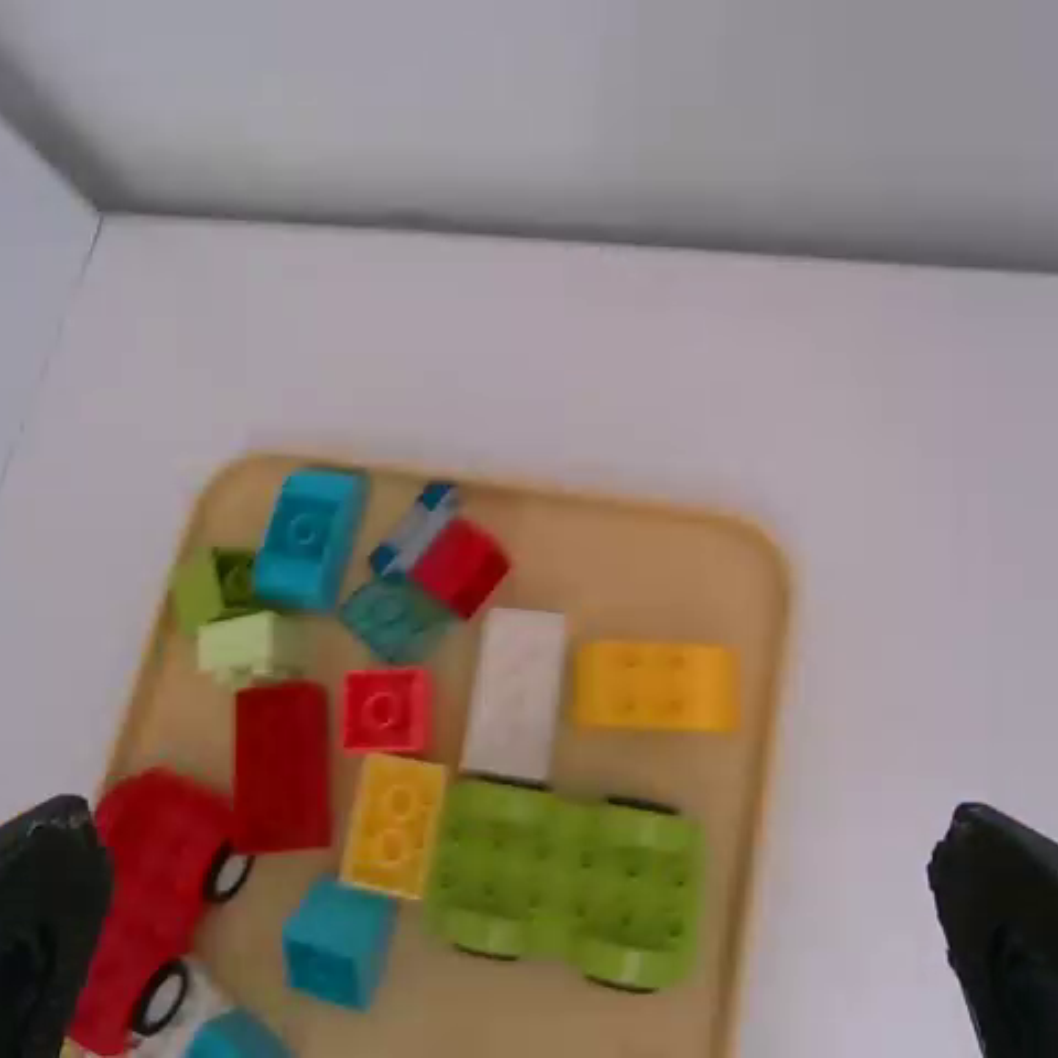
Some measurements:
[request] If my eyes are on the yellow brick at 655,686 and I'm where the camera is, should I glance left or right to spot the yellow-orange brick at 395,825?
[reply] left
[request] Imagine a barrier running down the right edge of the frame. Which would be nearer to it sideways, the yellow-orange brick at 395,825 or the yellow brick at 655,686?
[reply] the yellow brick
